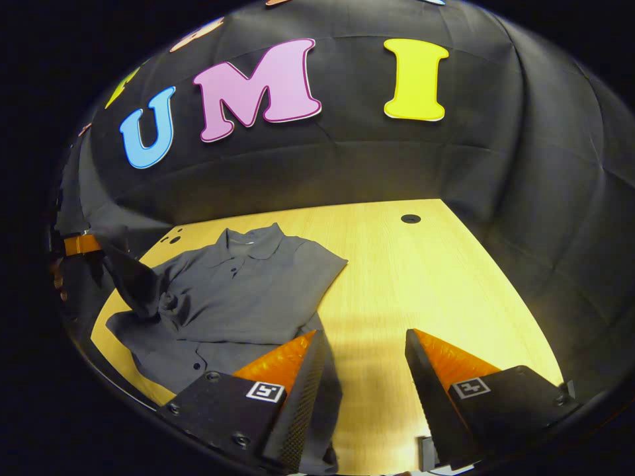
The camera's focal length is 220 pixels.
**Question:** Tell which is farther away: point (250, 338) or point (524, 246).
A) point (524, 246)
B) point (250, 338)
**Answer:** A

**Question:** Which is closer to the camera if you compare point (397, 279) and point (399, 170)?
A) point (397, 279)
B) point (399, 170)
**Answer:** A

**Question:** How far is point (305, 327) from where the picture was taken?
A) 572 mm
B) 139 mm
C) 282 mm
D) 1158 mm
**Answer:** C

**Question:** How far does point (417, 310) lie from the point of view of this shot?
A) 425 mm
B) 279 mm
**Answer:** B

